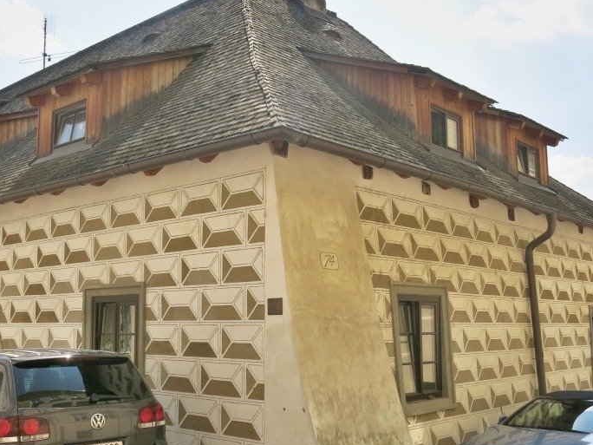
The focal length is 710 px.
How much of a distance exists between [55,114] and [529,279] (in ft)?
28.1

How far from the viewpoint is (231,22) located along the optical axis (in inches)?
477

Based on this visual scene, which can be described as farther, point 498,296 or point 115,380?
point 498,296

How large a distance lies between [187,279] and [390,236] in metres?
2.66

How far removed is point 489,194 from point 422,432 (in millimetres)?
3488

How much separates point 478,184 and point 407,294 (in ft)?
6.38

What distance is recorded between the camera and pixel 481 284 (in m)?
10.9

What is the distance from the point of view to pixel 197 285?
8595 mm

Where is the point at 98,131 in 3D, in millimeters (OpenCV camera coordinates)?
(-3090, -1419, 11085)

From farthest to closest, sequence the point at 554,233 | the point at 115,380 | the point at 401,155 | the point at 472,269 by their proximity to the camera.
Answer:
the point at 554,233
the point at 472,269
the point at 401,155
the point at 115,380

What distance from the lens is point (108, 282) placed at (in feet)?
32.0

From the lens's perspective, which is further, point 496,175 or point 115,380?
point 496,175

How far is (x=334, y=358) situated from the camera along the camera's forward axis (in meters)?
7.60

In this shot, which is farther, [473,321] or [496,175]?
[496,175]

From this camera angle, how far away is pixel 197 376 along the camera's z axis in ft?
27.6

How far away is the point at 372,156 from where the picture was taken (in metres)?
8.18

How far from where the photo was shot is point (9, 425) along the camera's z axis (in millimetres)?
5852

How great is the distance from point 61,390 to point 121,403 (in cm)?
56

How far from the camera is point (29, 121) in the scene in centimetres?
1500

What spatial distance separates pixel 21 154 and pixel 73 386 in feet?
27.0

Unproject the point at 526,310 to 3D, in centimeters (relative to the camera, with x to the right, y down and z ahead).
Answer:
(393, 149, 1209)

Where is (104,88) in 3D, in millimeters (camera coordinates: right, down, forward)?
(-3023, -2114, 11203)

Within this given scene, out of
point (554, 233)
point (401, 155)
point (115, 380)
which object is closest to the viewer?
point (115, 380)
